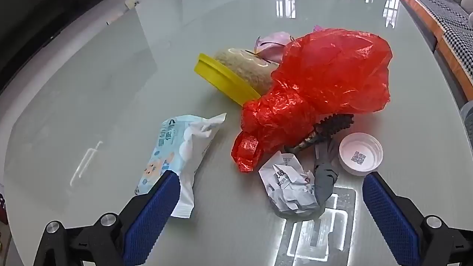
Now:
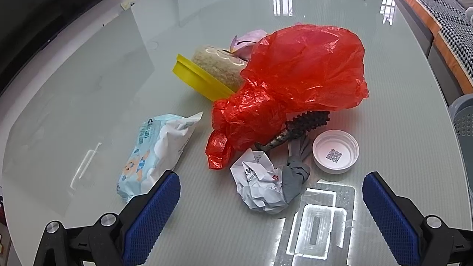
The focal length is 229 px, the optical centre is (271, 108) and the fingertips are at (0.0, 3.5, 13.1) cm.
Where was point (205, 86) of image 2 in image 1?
[231, 87]
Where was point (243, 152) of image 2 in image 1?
[272, 155]
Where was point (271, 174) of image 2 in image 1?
[304, 176]
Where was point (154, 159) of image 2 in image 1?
[180, 162]
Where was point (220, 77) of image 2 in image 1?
[246, 78]
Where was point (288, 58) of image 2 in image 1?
[322, 62]
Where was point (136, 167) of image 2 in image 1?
[159, 170]
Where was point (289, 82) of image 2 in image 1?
[324, 85]
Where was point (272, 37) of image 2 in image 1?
[304, 40]
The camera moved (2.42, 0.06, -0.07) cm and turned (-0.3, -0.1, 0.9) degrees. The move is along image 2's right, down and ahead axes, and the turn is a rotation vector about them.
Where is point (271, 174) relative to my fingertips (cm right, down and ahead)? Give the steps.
Same point in image 1: (304, 176)
Lens distortion: small
Corrected for the turn = (304, 176) rotated by (0.3, 0.1, -0.9) degrees = (305, 174)
Parallax in x = 305 - 271 = 34 px
Pixels from centre = 305 - 271 = 34 px
Depth = (focal length * move right - pixels from centre * move ahead) / parallax = (229 * 2.42 - 34 * (-0.07)) / 34 = (554.18 - (-2.38)) / 34 = 556.56 / 34 = 16.4 cm
Right of the camera = (x - centre x) * depth / focal length = (271 - 271) * 16.4 / 229 = 0.0 cm
Down from the camera = (y - centre y) * depth / focal length = (174 - 108) * 16.4 / 229 = 4.7 cm
Offset = (right, down, depth) - fingertips = (0.0, 4.7, 16.4) - (0.0, 3.5, 13.1) = (0.0, 1.2, 3.3) cm
Would closing now pinch that exact spot? no
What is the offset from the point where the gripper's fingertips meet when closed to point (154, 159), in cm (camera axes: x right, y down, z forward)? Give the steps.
Same point in image 1: (180, 162)
Lens distortion: too large to triangulate
Depth: about 15.8 cm
Right of the camera: about -9.1 cm
Down from the camera: about 3.9 cm
Offset = (right, down, depth) - fingertips = (-9.1, 3.9, 15.8) - (0.0, 3.5, 13.1) = (-9.1, 0.4, 2.7) cm
Would closing now pinch that exact spot? no
